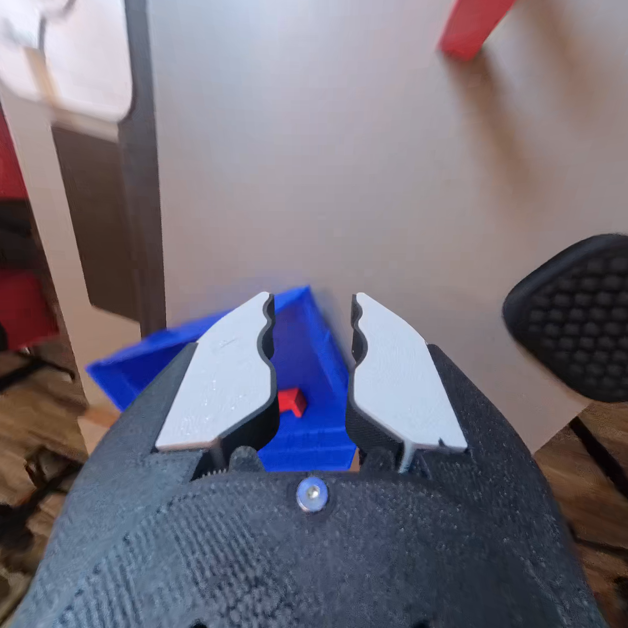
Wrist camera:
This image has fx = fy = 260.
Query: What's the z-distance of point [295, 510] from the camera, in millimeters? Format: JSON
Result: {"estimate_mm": 48}
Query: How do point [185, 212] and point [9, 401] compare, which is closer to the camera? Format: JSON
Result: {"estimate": "point [185, 212]"}
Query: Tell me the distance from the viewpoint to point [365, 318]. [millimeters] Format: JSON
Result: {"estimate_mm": 107}
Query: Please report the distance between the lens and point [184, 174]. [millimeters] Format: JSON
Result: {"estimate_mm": 296}
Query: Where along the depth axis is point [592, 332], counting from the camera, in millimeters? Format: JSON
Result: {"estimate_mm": 256}
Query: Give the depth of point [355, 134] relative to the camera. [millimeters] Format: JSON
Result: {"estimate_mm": 244}
